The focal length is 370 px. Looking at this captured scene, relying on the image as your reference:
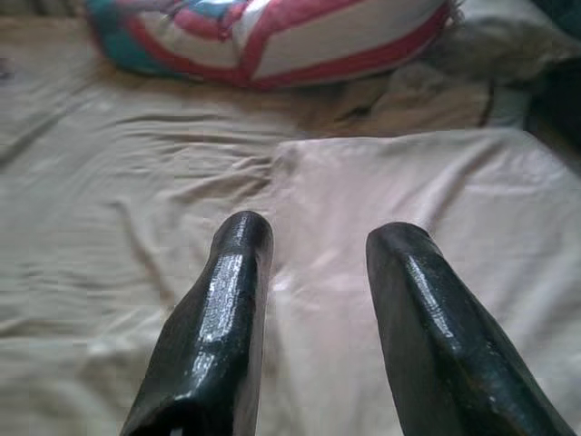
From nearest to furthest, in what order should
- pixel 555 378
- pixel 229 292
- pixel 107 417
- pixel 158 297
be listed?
pixel 229 292
pixel 555 378
pixel 107 417
pixel 158 297

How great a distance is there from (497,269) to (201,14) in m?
0.78

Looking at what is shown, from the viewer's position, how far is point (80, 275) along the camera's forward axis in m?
0.48

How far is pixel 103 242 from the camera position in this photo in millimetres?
525

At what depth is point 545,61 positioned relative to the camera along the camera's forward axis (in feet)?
2.23

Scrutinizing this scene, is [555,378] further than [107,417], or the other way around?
[107,417]

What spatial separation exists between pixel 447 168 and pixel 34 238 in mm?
589

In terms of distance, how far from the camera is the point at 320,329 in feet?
1.07

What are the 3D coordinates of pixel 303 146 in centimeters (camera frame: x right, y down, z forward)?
(1.5, -10.8, 55.0)

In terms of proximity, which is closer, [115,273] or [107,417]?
[107,417]

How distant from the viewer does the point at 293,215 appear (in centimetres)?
46.5

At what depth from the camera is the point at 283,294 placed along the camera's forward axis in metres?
0.38

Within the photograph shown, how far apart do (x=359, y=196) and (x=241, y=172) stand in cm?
26.4

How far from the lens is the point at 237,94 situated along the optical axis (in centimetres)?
84.7

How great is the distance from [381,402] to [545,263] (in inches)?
8.42

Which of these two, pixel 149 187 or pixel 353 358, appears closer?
pixel 353 358

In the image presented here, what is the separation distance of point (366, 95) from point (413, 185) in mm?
350

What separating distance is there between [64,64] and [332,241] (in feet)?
3.20

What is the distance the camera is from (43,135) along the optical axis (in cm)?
74.2

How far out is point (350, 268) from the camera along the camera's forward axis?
1.217 ft

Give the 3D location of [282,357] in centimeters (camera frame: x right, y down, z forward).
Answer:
(-1.0, 12.4, 32.6)

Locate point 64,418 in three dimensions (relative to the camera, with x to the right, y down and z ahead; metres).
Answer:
(-0.225, 0.195, 0.355)

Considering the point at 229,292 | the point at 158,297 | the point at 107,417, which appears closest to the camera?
the point at 229,292
